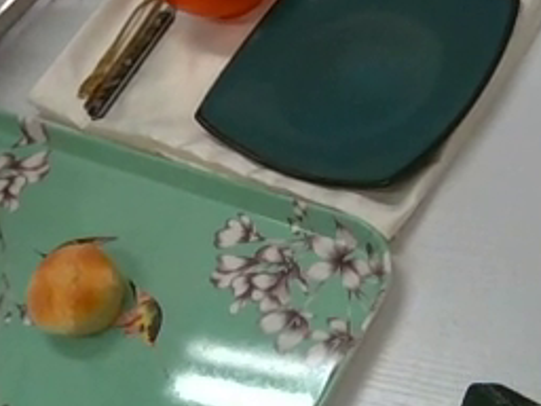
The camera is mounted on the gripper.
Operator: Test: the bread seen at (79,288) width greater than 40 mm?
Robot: Yes.
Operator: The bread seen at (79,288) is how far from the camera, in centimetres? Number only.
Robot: 53.2
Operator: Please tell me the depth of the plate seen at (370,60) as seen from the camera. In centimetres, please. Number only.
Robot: 56.5
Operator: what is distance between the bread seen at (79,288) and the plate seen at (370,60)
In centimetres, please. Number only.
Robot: 24.9
